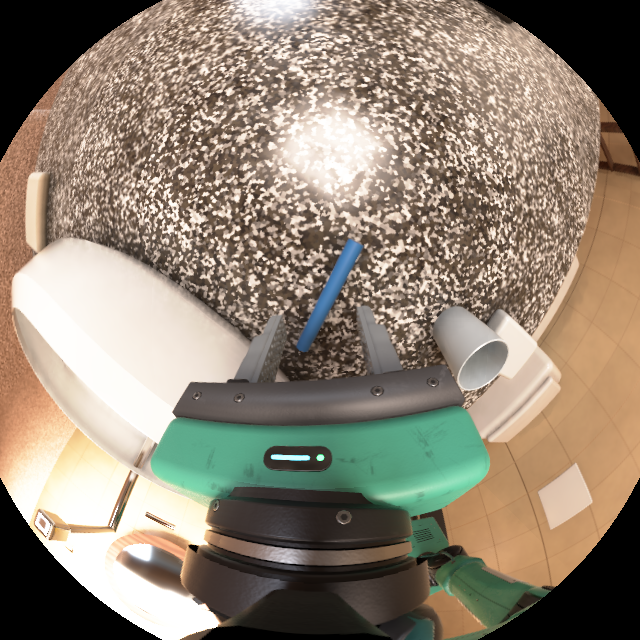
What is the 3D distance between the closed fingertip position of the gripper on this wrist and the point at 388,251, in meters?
0.10

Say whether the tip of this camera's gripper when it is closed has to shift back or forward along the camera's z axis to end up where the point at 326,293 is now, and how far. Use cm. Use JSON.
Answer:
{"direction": "forward", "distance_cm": 4.1}

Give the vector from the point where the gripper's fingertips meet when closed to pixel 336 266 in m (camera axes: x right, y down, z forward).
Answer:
(0.015, -0.051, 0.030)

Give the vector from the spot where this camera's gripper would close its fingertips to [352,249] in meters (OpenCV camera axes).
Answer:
(0.028, -0.064, 0.018)

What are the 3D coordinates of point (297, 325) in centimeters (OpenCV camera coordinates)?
(-2.5, 0.6, 24.0)

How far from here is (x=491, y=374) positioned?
17.7cm

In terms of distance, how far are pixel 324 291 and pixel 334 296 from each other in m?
0.01

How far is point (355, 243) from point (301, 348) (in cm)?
12.6

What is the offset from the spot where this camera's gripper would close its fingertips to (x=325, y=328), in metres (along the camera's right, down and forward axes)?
(0.006, 0.008, 0.076)

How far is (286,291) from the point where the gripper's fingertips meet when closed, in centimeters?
7.3

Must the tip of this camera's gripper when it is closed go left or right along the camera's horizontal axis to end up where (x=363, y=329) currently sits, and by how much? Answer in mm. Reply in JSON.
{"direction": "right", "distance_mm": 26}

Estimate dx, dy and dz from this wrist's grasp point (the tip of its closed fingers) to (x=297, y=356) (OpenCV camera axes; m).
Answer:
(-0.028, 0.044, 0.097)

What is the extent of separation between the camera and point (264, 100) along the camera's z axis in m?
0.12

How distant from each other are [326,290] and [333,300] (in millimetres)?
13

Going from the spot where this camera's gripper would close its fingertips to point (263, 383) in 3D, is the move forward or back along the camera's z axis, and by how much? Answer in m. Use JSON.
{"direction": "back", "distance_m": 0.085}

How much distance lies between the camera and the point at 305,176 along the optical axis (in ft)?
0.54

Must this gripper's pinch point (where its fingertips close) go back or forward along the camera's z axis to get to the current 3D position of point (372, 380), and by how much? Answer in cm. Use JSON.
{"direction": "back", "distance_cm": 9.1}

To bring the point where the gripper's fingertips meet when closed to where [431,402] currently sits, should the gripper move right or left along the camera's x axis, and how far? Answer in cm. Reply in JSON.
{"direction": "right", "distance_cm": 3.6}

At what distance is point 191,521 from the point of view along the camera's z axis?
730 millimetres

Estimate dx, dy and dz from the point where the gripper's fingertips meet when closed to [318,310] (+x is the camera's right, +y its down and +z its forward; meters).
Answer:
(-0.002, -0.011, 0.049)
